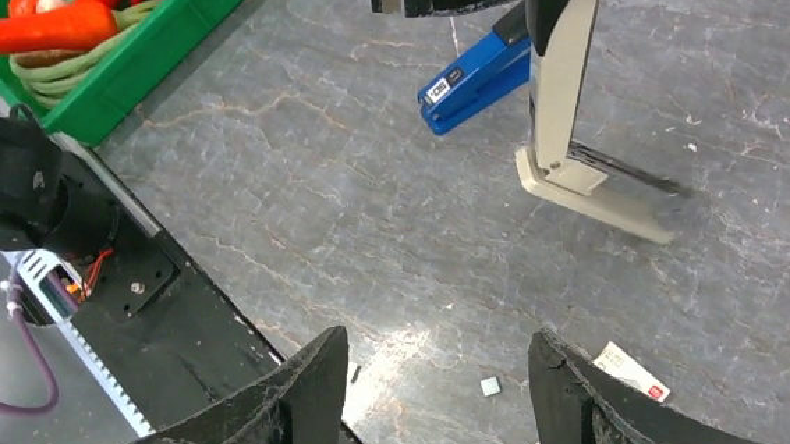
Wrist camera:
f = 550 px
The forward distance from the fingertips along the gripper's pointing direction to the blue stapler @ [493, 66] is 33.7 centimeters.
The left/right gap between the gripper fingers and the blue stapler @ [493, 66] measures 4.8 centimeters right.
